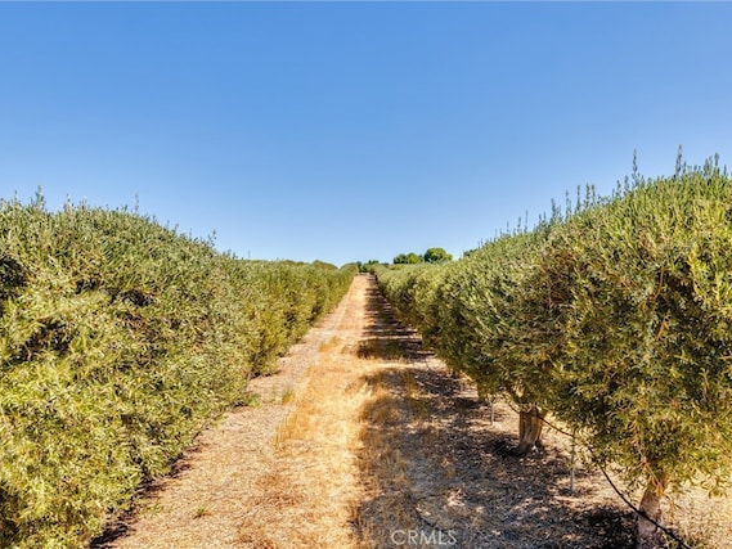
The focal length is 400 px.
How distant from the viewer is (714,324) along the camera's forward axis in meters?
4.11

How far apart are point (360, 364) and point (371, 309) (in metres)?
25.2

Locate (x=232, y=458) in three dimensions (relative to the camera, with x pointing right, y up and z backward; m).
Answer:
(-2.94, -4.04, -8.72)

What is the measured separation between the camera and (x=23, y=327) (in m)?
4.09

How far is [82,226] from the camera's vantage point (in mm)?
5586

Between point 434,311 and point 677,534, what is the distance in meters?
10.0

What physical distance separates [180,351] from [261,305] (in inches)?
248

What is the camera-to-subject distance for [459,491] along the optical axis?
7.23 metres

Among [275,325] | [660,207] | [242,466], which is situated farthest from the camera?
[275,325]

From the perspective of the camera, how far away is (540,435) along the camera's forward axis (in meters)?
9.33

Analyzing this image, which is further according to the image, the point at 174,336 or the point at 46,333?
the point at 174,336

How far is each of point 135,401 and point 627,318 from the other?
254 inches

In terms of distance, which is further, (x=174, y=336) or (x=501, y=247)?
(x=501, y=247)

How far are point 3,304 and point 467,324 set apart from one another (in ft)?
28.5

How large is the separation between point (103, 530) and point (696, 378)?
8.06 metres

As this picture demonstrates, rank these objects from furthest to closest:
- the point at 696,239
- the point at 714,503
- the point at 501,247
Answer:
the point at 501,247 > the point at 714,503 > the point at 696,239

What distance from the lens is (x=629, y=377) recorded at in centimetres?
452

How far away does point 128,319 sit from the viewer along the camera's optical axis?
5.89 metres

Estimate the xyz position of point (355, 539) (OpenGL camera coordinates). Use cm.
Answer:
(-15, -388, -582)

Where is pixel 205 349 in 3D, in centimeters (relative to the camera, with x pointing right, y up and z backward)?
(-300, -140, -741)

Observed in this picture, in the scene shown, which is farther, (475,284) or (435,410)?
(435,410)

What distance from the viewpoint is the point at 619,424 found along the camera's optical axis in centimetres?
474

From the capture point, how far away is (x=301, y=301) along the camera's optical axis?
20.1 metres
